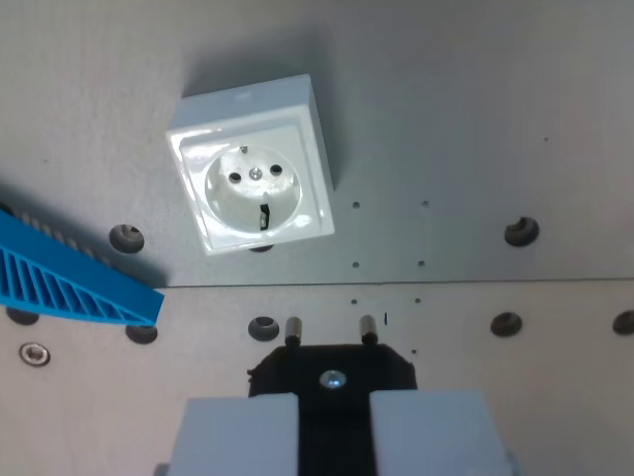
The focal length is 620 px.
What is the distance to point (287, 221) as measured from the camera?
27.6 centimetres

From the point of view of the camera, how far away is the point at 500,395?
393 millimetres

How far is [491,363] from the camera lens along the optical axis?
38.1 centimetres

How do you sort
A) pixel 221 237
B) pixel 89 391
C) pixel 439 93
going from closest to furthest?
pixel 221 237, pixel 439 93, pixel 89 391

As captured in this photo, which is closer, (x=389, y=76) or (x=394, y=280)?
(x=389, y=76)

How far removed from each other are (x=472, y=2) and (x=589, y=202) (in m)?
0.12

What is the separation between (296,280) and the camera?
0.35 metres

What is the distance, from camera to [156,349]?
14.69 inches

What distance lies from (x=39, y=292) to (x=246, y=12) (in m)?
0.17

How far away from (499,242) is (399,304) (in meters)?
0.06

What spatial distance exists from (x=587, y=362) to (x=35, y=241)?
0.32 metres

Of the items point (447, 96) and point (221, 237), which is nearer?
point (221, 237)

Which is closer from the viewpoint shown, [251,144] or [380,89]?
[251,144]

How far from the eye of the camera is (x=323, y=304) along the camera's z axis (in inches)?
14.12

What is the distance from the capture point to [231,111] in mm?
270

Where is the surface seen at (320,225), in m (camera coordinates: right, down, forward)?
(0.001, -0.006, 0.278)

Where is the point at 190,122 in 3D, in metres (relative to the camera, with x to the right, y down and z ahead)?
(-0.053, -0.048, 0.266)

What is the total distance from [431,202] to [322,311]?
0.292 feet

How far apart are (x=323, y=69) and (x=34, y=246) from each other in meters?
0.17

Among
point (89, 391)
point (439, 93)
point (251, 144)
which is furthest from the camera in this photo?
point (89, 391)

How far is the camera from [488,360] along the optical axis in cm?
38.0

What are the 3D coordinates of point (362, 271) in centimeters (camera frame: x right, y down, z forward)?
(2.5, 1.8, 34.8)

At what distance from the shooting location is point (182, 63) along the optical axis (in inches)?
11.56
